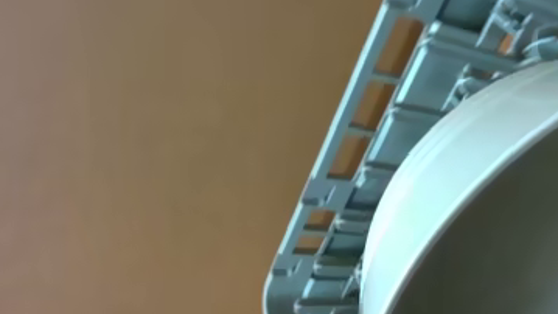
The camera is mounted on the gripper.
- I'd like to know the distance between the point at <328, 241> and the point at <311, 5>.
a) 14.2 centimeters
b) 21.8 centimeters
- b) 21.8 centimeters
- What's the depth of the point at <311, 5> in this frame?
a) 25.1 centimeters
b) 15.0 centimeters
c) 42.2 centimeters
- c) 42.2 centimeters
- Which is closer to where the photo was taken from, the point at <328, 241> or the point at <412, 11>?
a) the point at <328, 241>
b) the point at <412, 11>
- b) the point at <412, 11>
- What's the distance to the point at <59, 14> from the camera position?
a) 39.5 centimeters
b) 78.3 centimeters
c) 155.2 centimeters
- a) 39.5 centimeters
